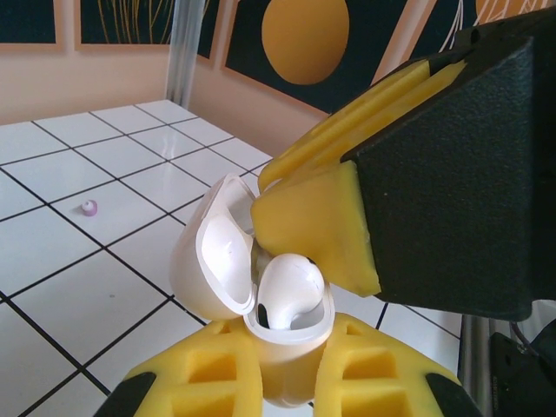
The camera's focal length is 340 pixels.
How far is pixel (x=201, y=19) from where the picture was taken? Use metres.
~0.719m
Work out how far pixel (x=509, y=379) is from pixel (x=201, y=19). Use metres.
~0.799m
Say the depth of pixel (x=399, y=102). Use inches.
~3.3in
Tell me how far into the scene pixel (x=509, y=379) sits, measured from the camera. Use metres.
~0.377m
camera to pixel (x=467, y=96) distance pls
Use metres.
~0.060m
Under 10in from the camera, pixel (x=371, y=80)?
no
